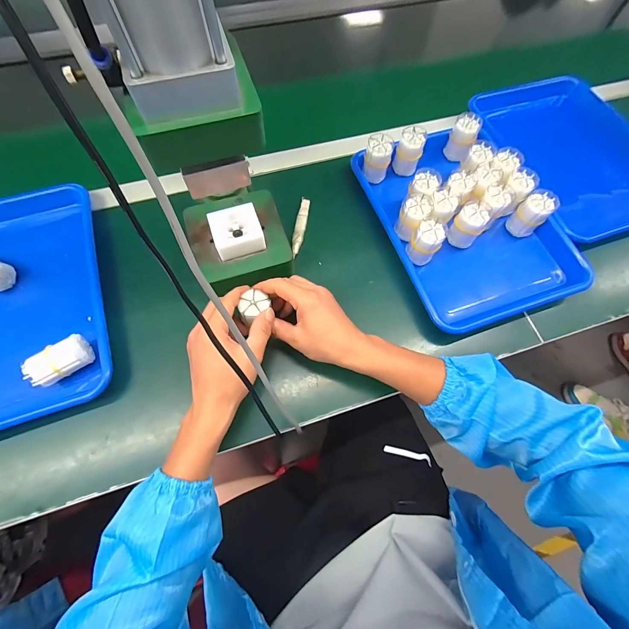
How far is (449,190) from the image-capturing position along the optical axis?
0.441 meters

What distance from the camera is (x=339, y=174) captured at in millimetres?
517

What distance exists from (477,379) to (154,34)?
37.6 cm

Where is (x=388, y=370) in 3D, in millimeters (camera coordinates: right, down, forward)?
(82, 62, 350)

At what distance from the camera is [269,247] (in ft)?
1.370

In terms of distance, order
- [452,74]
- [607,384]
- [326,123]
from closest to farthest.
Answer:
[607,384] < [452,74] < [326,123]

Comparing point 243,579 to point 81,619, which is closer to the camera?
point 81,619

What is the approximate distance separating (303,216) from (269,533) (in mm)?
465

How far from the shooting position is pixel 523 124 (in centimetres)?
69.0

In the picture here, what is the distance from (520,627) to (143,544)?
293 mm

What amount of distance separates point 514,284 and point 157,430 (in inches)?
20.35

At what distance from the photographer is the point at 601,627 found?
0.672 feet

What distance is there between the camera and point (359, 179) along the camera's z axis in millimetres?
490

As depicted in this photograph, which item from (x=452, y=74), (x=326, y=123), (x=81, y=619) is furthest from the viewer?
(x=326, y=123)

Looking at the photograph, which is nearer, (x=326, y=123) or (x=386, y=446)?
(x=386, y=446)

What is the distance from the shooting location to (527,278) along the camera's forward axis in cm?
46.6

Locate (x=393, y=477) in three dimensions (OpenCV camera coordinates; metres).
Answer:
(0.133, 0.276, 0.534)

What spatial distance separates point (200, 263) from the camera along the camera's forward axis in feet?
1.333

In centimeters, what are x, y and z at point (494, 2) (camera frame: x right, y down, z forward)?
(112.7, -194.9, 197.3)

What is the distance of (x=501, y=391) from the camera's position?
0.331m

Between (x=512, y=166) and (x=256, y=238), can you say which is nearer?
(x=256, y=238)

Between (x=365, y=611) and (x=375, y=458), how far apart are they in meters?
0.227

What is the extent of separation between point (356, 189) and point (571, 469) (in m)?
0.431
